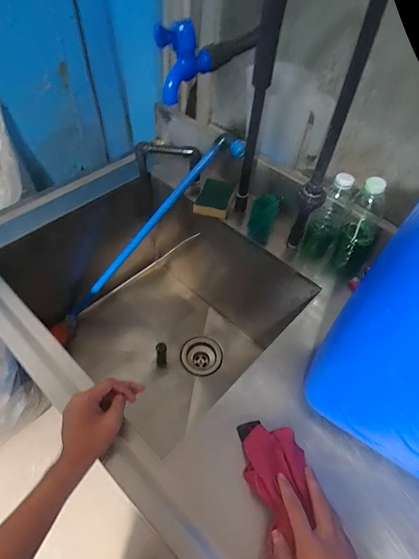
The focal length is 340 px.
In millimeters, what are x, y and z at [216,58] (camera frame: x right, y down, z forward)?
(12, -355, 542)

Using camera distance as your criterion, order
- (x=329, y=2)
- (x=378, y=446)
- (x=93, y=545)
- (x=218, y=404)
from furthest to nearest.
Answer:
1. (x=93, y=545)
2. (x=329, y=2)
3. (x=218, y=404)
4. (x=378, y=446)

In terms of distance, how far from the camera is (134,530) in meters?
1.05

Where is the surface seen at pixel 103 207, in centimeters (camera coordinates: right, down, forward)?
(-23.9, -16.3, 75.9)

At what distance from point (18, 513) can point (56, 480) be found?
4.7 cm

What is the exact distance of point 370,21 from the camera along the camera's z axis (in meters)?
0.40

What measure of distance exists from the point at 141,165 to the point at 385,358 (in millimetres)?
657

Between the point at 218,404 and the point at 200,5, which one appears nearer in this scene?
the point at 218,404

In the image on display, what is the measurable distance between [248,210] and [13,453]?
1137 millimetres

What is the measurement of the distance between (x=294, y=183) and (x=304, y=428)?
0.50m

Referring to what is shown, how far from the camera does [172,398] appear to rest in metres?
0.88

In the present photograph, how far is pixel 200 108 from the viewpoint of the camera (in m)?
0.89

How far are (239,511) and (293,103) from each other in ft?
2.43

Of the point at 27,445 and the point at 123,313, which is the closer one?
the point at 123,313

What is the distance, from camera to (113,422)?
0.45 m

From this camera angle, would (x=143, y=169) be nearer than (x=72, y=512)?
Yes

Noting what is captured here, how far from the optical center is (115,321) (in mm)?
1021

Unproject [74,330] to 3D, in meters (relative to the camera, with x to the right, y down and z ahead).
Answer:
(-0.381, 0.144, 0.952)

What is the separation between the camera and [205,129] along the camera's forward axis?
92.9cm

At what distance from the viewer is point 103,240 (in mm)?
793

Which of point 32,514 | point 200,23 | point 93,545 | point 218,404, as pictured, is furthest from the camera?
point 93,545

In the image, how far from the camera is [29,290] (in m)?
0.77

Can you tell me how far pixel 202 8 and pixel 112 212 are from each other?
498 mm
